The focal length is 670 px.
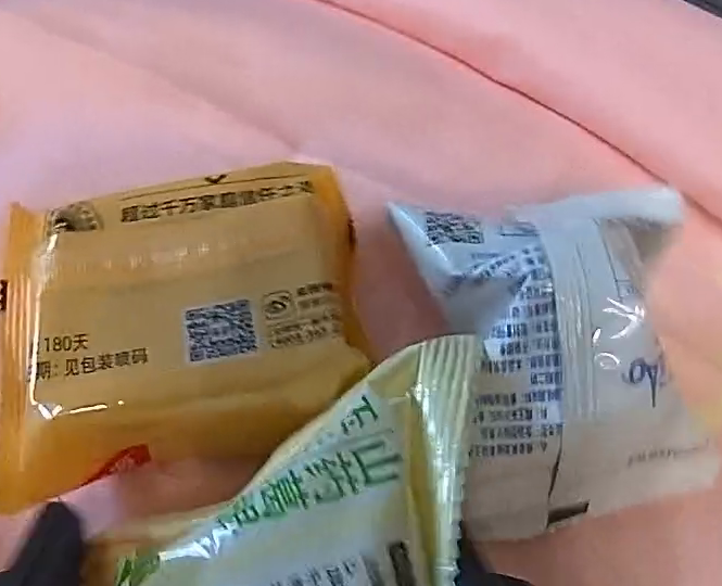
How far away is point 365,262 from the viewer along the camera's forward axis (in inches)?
6.88

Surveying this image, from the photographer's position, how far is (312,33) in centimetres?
21.7

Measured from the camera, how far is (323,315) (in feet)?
0.440

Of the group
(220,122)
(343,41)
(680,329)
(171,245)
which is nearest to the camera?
(171,245)

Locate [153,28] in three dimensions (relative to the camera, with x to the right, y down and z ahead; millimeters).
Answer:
(-67, -92, 209)

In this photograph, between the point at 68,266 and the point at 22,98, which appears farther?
the point at 22,98

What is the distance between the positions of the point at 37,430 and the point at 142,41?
14.1cm

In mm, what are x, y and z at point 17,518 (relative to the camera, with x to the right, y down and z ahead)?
(-75, 50, 129)

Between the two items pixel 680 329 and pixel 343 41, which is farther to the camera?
pixel 343 41

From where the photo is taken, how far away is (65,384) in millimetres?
123

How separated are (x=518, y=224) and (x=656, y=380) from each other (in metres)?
0.041

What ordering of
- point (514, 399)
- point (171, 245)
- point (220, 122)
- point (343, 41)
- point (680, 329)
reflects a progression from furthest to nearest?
point (343, 41) → point (220, 122) → point (680, 329) → point (171, 245) → point (514, 399)

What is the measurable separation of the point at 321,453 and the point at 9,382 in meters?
0.071

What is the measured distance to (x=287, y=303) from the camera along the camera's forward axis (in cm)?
13.5

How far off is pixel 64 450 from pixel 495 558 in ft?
0.310

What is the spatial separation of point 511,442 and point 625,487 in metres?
0.032

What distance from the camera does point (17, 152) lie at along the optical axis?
7.28 inches

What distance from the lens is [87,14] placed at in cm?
20.9

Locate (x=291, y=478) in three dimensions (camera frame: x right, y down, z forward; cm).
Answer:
(-1.0, 2.8, 9.8)

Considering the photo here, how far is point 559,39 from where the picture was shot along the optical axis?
202 millimetres

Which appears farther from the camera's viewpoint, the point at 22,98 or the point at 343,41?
the point at 343,41

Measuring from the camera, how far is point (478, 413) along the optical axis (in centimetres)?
11.7

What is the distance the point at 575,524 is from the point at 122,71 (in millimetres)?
184
